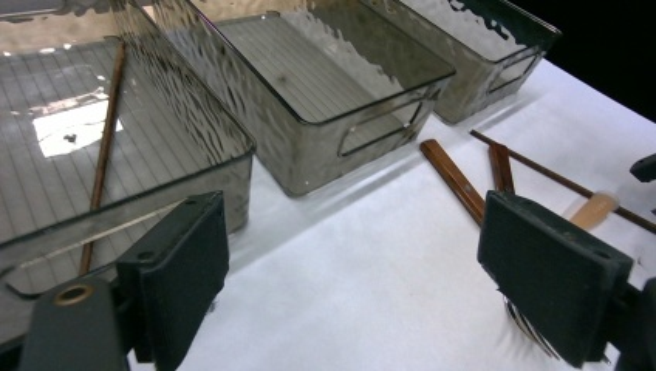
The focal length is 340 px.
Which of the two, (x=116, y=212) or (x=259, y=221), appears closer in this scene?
(x=116, y=212)

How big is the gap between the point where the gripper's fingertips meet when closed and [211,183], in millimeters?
88

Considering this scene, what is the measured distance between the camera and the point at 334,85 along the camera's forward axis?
1.146 feet

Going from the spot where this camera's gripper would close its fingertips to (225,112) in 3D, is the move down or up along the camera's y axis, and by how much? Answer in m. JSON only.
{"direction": "up", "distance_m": 0.050}

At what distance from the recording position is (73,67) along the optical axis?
0.291 m

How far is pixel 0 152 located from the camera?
227 millimetres

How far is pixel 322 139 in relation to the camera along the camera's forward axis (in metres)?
0.211

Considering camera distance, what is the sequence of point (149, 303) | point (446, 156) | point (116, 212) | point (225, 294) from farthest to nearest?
point (446, 156) → point (225, 294) → point (116, 212) → point (149, 303)

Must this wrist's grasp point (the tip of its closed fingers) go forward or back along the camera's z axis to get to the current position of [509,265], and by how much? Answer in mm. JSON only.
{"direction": "back", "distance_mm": 29}

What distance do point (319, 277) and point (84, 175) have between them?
0.176m

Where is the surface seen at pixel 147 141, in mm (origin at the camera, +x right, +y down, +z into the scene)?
(-139, -34, 257)

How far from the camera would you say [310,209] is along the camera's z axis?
0.251 metres

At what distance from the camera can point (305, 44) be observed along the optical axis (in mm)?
390

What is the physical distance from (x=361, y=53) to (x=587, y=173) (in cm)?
26.5

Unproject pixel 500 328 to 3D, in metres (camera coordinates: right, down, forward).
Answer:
(0.114, 0.094, 0.221)

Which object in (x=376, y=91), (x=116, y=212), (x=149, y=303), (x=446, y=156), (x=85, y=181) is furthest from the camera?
(x=376, y=91)

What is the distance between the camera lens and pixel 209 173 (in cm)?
16.2

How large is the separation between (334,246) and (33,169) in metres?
0.211

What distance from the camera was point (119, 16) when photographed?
0.294m

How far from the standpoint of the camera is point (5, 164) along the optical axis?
0.730 feet

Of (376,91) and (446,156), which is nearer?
(446,156)

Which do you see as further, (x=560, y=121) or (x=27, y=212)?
(x=560, y=121)

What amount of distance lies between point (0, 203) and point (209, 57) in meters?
0.168

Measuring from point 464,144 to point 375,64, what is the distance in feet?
0.394

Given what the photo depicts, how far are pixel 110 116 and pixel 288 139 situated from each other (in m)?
0.151

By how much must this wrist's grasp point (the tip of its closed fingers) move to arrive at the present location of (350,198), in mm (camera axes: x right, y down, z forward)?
(8, 3, 151)

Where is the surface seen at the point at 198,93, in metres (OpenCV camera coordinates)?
(-0.082, -0.059, 0.213)
